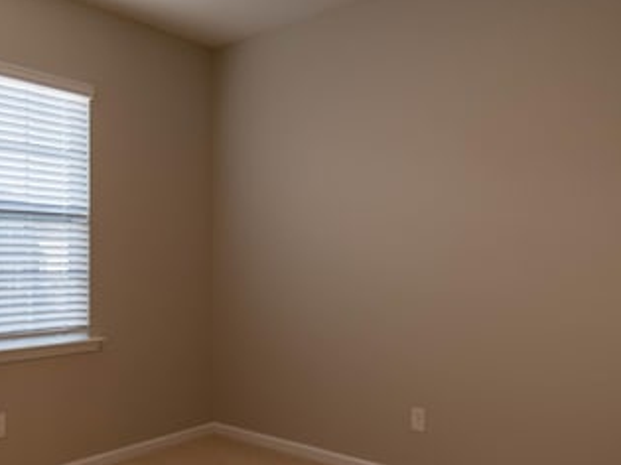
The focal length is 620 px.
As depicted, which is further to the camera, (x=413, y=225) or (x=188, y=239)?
(x=188, y=239)

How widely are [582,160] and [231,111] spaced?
223 cm

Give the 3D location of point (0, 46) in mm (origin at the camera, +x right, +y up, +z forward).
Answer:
(-1588, 952, 3037)

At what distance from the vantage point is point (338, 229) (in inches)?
145

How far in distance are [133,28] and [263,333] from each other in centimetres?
208

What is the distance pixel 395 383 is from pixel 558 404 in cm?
83

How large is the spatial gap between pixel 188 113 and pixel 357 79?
1191mm

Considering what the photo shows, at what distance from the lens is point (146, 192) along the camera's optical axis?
12.5 feet

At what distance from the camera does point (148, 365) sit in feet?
12.5

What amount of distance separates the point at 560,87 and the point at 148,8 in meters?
2.26

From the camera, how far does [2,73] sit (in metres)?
3.04

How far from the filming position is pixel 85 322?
11.4 ft

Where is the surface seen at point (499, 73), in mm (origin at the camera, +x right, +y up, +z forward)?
(900, 766, 3152)

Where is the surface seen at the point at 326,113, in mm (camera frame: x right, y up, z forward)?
(77, 710, 3762)

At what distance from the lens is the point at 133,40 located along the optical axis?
3.73 metres

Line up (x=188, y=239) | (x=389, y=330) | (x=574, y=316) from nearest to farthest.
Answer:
(x=574, y=316) → (x=389, y=330) → (x=188, y=239)

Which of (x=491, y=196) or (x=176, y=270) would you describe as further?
(x=176, y=270)

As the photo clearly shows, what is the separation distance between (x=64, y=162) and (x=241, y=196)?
120 centimetres

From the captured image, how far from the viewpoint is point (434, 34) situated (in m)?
3.36

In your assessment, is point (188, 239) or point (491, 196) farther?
point (188, 239)

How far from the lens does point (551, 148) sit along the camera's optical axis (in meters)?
2.99

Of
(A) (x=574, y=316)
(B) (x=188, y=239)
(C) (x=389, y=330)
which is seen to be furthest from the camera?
(B) (x=188, y=239)

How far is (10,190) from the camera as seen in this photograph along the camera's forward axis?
3.14m
